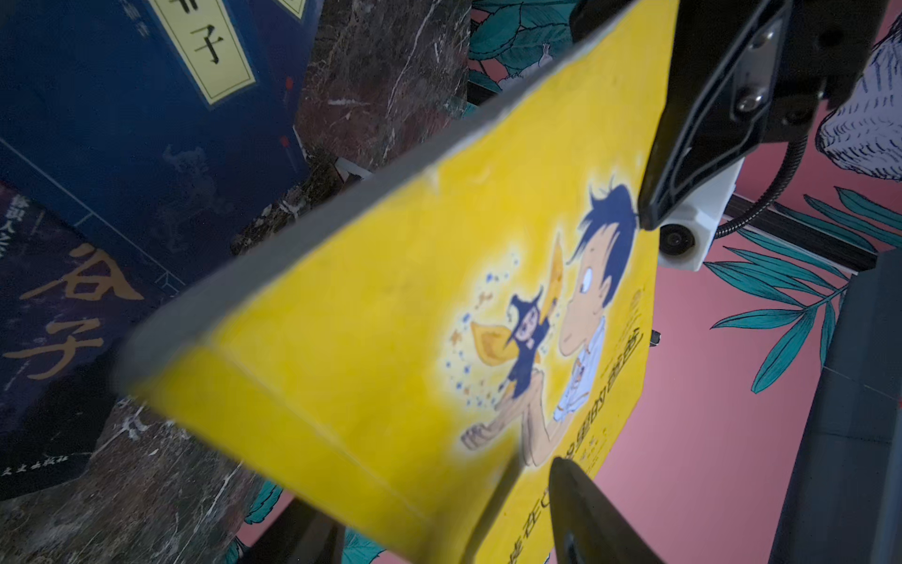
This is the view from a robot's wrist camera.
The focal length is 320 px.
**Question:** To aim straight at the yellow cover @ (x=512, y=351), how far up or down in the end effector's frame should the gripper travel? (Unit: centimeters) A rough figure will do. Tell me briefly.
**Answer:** 4cm up in the wrist view.

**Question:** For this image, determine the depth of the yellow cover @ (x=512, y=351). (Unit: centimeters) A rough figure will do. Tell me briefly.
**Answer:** Depth: 8cm.

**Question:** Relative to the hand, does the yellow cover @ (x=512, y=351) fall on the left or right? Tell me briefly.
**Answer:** Easy: right.

